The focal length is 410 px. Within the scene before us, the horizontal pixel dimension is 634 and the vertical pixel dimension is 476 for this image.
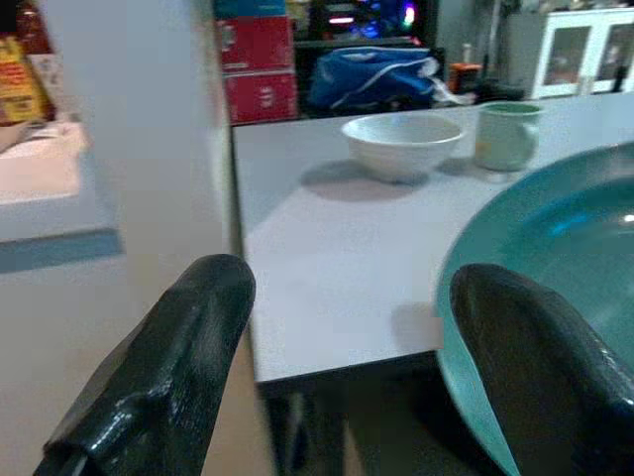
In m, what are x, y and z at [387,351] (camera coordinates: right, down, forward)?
(0.044, 0.074, 0.263)

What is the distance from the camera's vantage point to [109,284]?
1.183ft

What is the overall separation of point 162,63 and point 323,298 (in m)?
0.207

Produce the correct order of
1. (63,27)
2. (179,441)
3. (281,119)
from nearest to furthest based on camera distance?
1. (179,441)
2. (63,27)
3. (281,119)

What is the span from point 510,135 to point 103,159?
0.451m

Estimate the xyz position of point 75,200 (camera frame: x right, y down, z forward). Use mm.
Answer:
(-193, -30, 315)

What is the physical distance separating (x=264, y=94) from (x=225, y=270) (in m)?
0.818

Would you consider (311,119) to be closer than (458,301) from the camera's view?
No

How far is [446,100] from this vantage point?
0.926 meters

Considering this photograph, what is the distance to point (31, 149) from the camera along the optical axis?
1.497 feet

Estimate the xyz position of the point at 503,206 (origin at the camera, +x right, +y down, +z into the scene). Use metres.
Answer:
(0.115, -0.020, 0.253)

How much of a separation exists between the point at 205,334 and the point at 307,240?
320mm

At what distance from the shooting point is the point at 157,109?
0.970ft

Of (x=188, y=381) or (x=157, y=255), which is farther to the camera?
(x=157, y=255)

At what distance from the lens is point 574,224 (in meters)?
0.245

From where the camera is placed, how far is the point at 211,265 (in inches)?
3.63

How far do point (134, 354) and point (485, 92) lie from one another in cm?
102.9

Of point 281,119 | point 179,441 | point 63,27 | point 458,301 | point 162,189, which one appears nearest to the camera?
point 179,441

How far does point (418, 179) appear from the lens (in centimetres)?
50.7

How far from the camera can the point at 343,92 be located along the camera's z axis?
91.5 centimetres

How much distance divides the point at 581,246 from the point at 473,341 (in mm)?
194

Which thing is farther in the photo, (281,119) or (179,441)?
(281,119)

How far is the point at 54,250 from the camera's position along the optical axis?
335 millimetres
